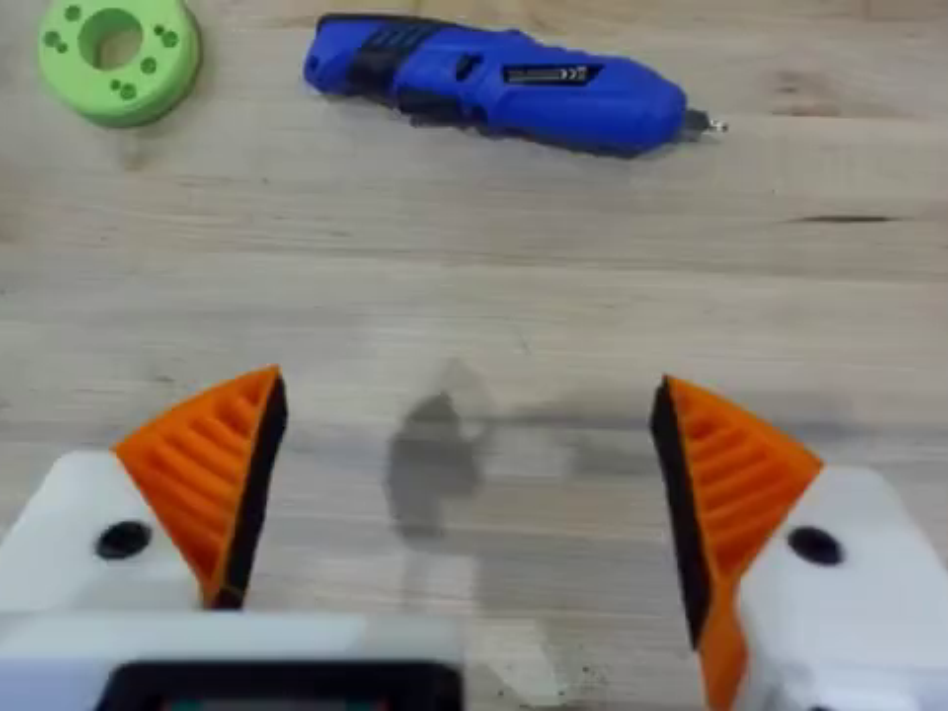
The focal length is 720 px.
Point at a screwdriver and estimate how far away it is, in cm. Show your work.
Pixel: (494, 85)
Edges: (308, 50), (707, 118)
Apparent span = sqrt((707 - 308)^2 + (118 - 50)^2) = 405 px
True span ≈ 22.2 cm
Distance from the camera = focal length * true span / apparent span = 720 * 22.2 / 405 = 39.5 cm
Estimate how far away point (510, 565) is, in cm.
38.7
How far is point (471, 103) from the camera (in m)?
0.379
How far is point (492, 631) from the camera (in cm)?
38.4
